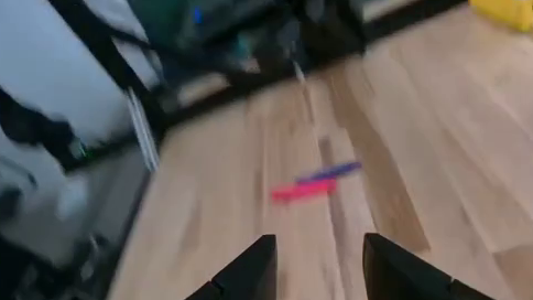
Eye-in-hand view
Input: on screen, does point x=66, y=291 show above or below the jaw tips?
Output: below
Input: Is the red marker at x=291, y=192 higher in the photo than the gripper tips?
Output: yes
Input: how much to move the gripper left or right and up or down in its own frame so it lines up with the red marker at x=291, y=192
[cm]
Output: 0.9cm left and 11.3cm down
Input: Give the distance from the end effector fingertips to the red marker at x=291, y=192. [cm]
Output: about 34.9cm
